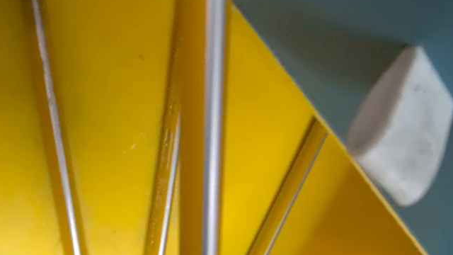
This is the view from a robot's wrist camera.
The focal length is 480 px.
Looking at this photo, what's the depth of the white eraser at (403,122)? (Unit: cm)
=> 8.0 centimetres
Width of the white eraser at (403,122) please. (Unit: cm)
=> 1.6 centimetres
